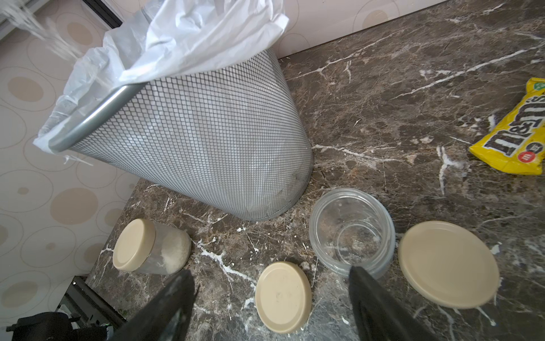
In the image from the wrist camera, what shift lines the gripper up on the loose beige lid, in cm? Use a full sentence.

The in-plane displacement between the gripper axis and the loose beige lid amounts to 1.5 cm to the right and 18.0 cm down.

Can you confirm the lidded jar at x=150, y=251 lies to the right of the end effector?

No

I need the distance from the fingertips to the empty open jar at x=351, y=233. Report lengths in cm. Use a full sentence.

The empty open jar at x=351, y=233 is located 21.8 cm from the end effector's fingertips.

What distance along the pointing axis separates the jaws from the lidded jar at x=150, y=251, in cm? Use a full sentence.

Counting only the direction the gripper points, the lidded jar at x=150, y=251 is ahead of the jaw tips by 17.2 cm.

The loose beige lid: how far in front of the fingers, along the direction the hand points, in cm? Use a full sentence.

Along the gripper's pointing direction, the loose beige lid lies ahead of the fingertips by 10.3 cm.

